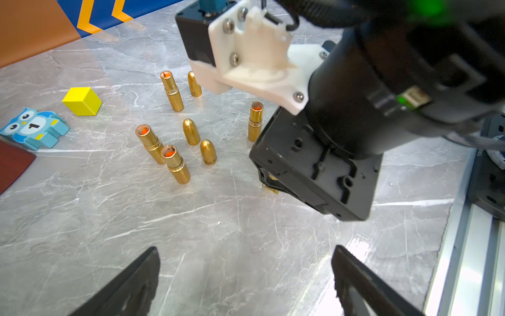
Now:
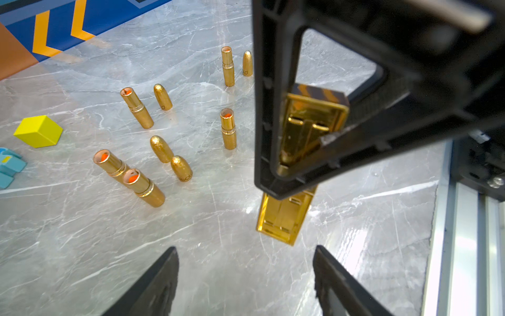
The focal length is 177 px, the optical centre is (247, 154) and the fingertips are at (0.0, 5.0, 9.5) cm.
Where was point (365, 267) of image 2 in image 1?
[371, 267]
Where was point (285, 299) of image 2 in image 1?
[293, 283]
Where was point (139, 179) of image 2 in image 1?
[175, 155]
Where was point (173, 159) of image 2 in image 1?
[203, 142]
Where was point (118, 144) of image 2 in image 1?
[151, 122]
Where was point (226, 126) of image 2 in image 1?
[254, 118]
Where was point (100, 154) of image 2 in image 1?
[141, 128]
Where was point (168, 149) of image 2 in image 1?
[197, 133]
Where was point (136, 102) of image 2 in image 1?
[172, 85]
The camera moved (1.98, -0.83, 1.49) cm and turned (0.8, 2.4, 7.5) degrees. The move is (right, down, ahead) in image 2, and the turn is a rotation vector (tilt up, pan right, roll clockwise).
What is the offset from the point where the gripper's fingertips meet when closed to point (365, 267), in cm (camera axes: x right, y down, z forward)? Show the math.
In image 1: (371, 267)
Lens distortion: small
With the camera's turn undone = (371, 267) rotated by (-0.8, -2.4, -7.5) degrees = (375, 251)
Disparity in y = 251 - 267 = -16 px
Pixels from centre = 251 - 154 = 97 px
Depth = (focal length · move down - pixels from centre · move ahead) / disparity = (177 · (-0.83) - 97 · 1.49) / (-16) = (-146.91 - 144.53) / (-16) = -291.44 / (-16) = 18.2 cm
Right of the camera ≈ 12.2 cm
Down from the camera ≈ 10.9 cm
Offset = (right, down, depth) - fingertips = (12.2, 10.9, 18.2) - (0.0, 5.0, 9.5) = (12.2, 5.9, 8.7) cm
Between the fingers? no
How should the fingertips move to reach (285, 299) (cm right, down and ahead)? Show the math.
In image 1: (293, 283)
Lens distortion: small
With the camera's turn undone = (293, 283) rotated by (-0.8, -2.4, -7.5) degrees = (302, 279)
Disparity in y = 279 - 299 = -20 px
Pixels from centre = 279 - 154 = 125 px
Depth = (focal length · move down - pixels from centre · move ahead) / disparity = (177 · (-0.83) - 125 · 1.49) / (-20) = (-146.91 - 186.25) / (-20) = -333.16 / (-20) = 16.7 cm
Right of the camera ≈ 3.6 cm
Down from the camera ≈ 12.8 cm
Offset = (right, down, depth) - fingertips = (3.6, 12.8, 16.7) - (0.0, 5.0, 9.5) = (3.6, 7.8, 7.2) cm
Between the fingers? no
